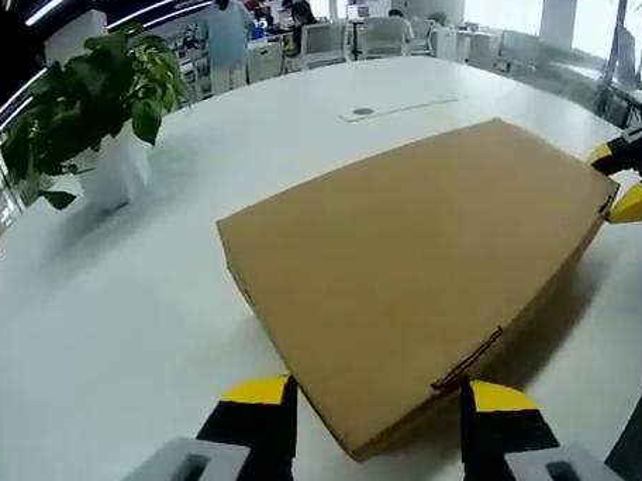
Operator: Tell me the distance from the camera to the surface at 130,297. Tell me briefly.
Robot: The camera is 281 mm from the surface at 130,297.
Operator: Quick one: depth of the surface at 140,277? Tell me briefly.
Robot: 301 mm, roughly.
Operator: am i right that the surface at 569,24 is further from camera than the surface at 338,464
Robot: yes
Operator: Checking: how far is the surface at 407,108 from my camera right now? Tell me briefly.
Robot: That's 547 mm.
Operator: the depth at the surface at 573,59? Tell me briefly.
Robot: I'd say 2287 mm.
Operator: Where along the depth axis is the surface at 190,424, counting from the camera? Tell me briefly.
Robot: I'd estimate 178 mm.
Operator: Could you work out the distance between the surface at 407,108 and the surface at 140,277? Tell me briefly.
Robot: Straight line: 552 mm.
